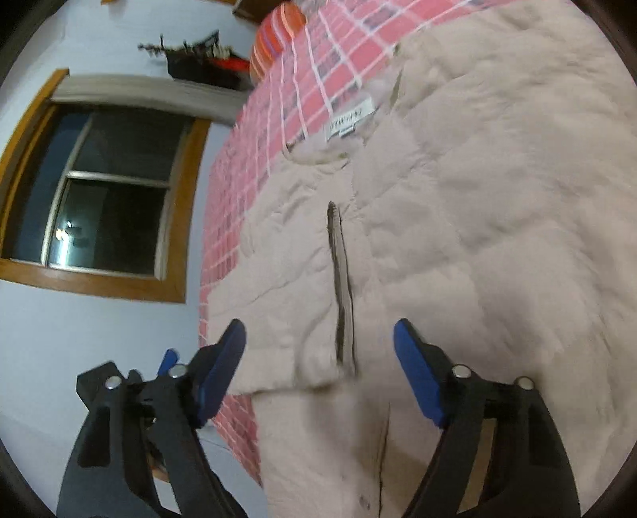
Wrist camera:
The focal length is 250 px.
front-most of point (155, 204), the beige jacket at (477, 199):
The beige jacket at (477, 199)
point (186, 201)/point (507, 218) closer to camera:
Point (507, 218)
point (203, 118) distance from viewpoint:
165.8 cm
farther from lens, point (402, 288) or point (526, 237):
Point (402, 288)
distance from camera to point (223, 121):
171.5 cm
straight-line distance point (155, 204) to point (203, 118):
85.7 cm
